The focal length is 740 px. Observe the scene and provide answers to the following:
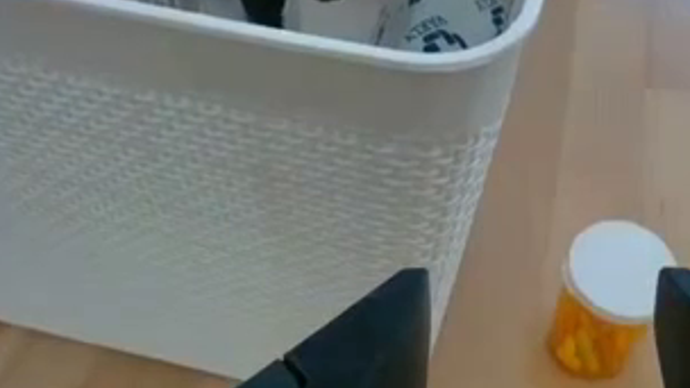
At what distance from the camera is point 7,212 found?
0.801 feet

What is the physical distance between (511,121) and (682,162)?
0.103 meters

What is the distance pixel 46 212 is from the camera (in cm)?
23.6

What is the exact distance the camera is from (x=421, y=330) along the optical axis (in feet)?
0.312

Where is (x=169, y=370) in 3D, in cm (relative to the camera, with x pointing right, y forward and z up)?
(-7.5, 33.5, -7.7)

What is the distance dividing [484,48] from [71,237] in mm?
163

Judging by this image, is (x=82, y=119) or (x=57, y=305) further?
(x=57, y=305)

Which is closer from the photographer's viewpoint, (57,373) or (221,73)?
(221,73)

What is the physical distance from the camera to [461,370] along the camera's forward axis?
0.334m

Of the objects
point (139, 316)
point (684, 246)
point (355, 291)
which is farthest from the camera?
point (684, 246)

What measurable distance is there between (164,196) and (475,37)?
16.9 centimetres

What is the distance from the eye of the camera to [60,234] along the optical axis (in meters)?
0.249

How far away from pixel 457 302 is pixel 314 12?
0.213m

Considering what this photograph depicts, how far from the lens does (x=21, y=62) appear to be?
0.173 metres

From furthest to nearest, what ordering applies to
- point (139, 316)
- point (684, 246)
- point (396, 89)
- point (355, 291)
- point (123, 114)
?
point (684, 246)
point (139, 316)
point (355, 291)
point (123, 114)
point (396, 89)

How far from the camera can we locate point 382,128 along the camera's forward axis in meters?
0.156

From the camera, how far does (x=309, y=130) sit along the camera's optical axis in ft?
0.534

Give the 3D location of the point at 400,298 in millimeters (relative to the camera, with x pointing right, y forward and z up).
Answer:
(7, 94, -13)

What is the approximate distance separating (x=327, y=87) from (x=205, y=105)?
1.28 inches

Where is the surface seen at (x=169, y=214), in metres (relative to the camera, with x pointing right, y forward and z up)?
(-0.048, 0.215, -0.006)

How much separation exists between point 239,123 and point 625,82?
35.0cm

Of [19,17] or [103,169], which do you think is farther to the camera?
[103,169]

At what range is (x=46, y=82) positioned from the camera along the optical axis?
17.7 centimetres
